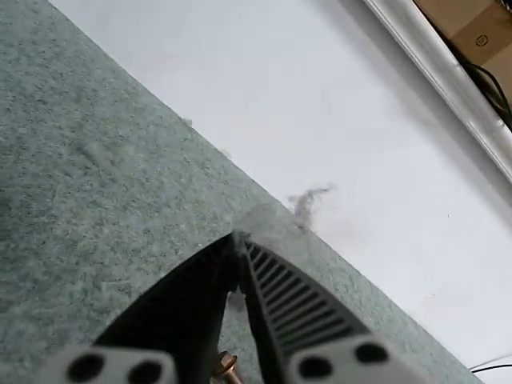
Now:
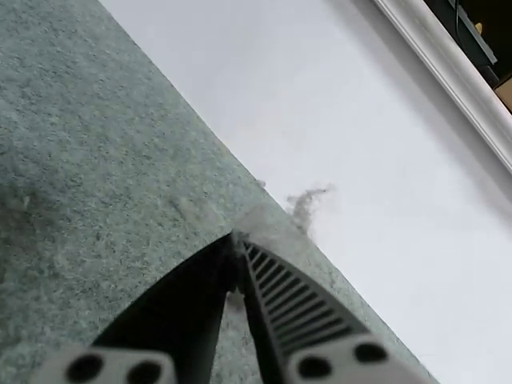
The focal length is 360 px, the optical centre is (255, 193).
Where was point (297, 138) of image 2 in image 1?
[213, 67]
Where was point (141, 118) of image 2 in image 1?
[19, 56]
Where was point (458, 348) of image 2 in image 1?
[391, 254]
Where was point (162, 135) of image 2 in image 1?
[51, 75]
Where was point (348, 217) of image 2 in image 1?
[277, 145]
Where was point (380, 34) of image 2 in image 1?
out of view
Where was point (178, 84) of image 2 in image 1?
[67, 16]
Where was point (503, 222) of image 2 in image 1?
[422, 130]
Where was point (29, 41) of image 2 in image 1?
out of view
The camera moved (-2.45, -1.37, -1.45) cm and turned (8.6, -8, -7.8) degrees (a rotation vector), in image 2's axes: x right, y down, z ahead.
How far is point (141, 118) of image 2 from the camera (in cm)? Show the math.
Same point in image 1: (19, 56)
Lens distortion: small
Without the rotation = (19, 56) rotated by (-8.6, 8, 7.8) degrees = (108, 99)
Parallax in x = 108 - 141 = -33 px
Pixels from centre = 108 - 255 = -147 px
Depth = (focal length * move right - pixels from centre * move ahead) / parallax = (360 * (-2.45) - (-147) * (-1.45)) / (-33) = (-882 - 213.15) / (-33) = -1095.15 / (-33) = 33.2 cm
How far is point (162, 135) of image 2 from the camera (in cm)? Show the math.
Same point in image 1: (51, 75)
Lens distortion: small
Without the rotation = (51, 75) rotated by (-8.6, 8, 7.8) degrees = (132, 117)
Parallax in x = 132 - 162 = -30 px
Pixels from centre = 132 - 255 = -123 px
Depth = (focal length * move right - pixels from centre * move ahead) / parallax = (360 * (-2.45) - (-123) * (-1.45)) / (-30) = (-882 - 178.35) / (-30) = -1060.35 / (-30) = 35.3 cm
